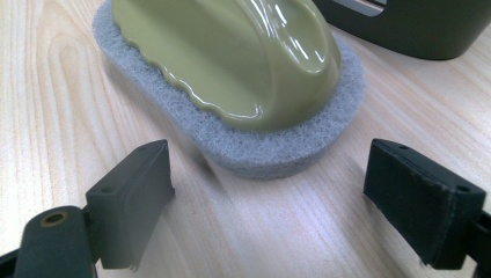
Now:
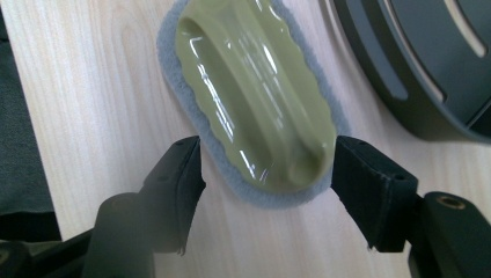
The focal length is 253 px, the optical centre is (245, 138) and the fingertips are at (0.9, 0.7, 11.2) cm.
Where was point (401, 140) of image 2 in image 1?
[412, 67]
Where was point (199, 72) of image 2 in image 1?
[142, 22]
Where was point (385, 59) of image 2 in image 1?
out of view
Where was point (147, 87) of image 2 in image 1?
[88, 91]
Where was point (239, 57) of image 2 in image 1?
out of view
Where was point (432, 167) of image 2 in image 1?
[473, 84]
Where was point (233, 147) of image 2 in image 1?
[201, 82]
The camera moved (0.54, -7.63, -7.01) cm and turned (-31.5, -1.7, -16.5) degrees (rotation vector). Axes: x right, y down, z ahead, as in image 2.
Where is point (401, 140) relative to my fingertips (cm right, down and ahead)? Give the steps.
Match in image 1: (412, 67)
Lens distortion: small
Without the rotation = (412, 67) rotated by (31.5, 1.7, 16.5) degrees = (522, -52)
Disparity in y = -52 - 140 = -192 px
Pixels from centre = -52 - 138 = -190 px
Depth = (focal length * move down - pixels from centre * move ahead) / disparity = (253 * (-7.63) - (-190) * (-7.01)) / (-192) = (-1930.39 - 1331.9) / (-192) = -3262.29 / (-192) = 17.0 cm
Right of the camera = (x - centre x) * depth / focal length = (401 - 245) * 17.0 / 253 = 10.5 cm
Down from the camera = (y - centre y) * depth / focal length = (140 - 138) * 17.0 / 253 = 0.1 cm
From the fingertips = (right, down, depth) - fingertips = (10.5, 0.1, 17.0) - (0.9, 0.7, 11.2) = (9.6, -0.6, 5.8) cm
Would closing now pinch that exact spot? no
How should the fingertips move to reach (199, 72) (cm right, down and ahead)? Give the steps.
Match in image 1: (142, 22)
Lens distortion: small
Without the rotation = (142, 22) rotated by (31.5, 1.7, 16.5) degrees = (174, -286)
Disparity in y = -286 - 72 = -358 px
Pixels from centre = -286 - 138 = -424 px
Depth = (focal length * move down - pixels from centre * move ahead) / disparity = (253 * (-7.63) - (-424) * (-7.01)) / (-358) = (-1930.39 - 2972.24) / (-358) = -4902.63 / (-358) = 13.7 cm
Right of the camera = (x - centre x) * depth / focal length = (199 - 245) * 13.7 / 253 = -2.5 cm
Down from the camera = (y - centre y) * depth / focal length = (72 - 138) * 13.7 / 253 = -3.6 cm
From the fingertips = (right, down, depth) - fingertips = (-2.5, -3.6, 13.7) - (0.9, 0.7, 11.2) = (-3.4, -4.3, 2.5) cm
Would closing now pinch that exact spot? no
